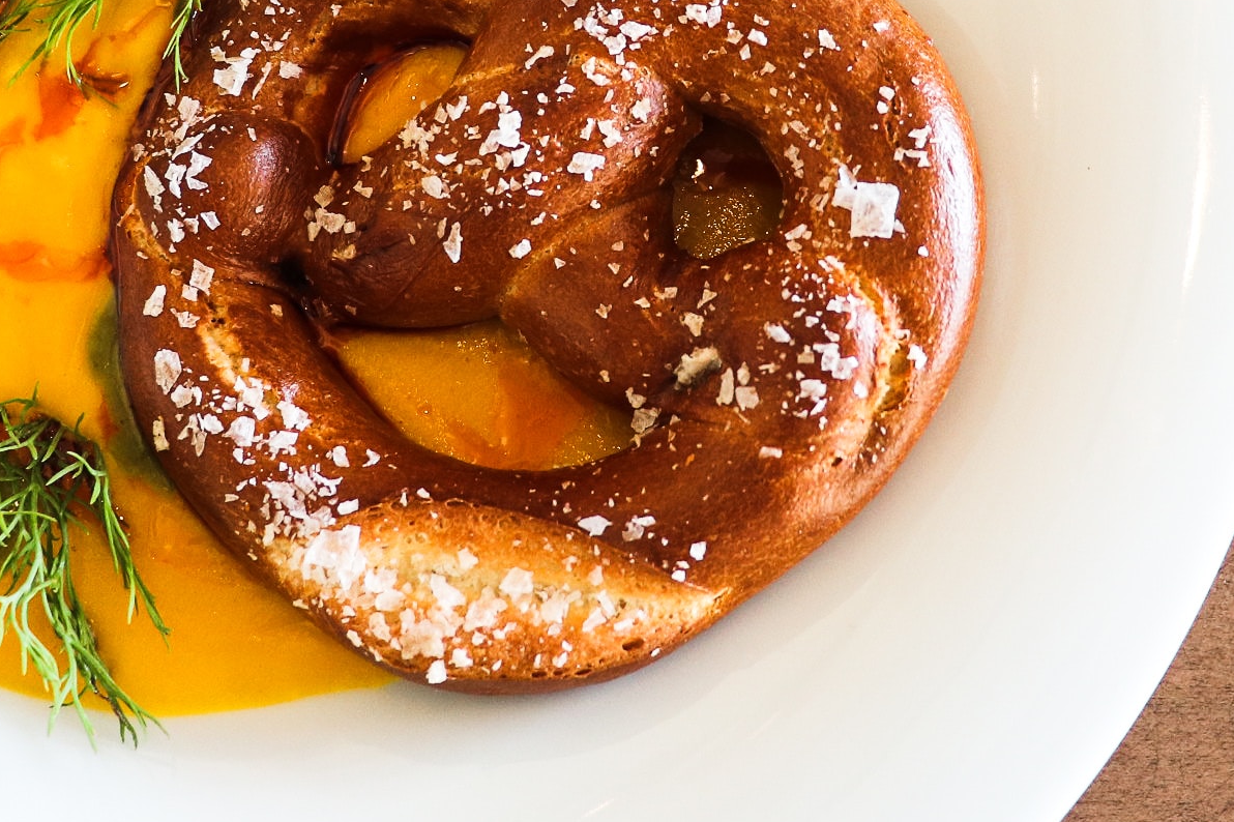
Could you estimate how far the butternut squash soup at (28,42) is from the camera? The butternut squash soup at (28,42) sits about 278 mm away.
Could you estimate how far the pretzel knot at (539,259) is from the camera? The pretzel knot at (539,259) sits about 263 mm away.
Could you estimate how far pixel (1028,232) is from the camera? Pixel (1028,232) sits about 266 mm away.
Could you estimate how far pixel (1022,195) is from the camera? Pixel (1022,195) sits about 267 mm away.
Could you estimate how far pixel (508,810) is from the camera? Pixel (508,810) sits about 261 mm away.
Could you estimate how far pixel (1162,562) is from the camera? Pixel (1162,562) sits about 249 mm away.
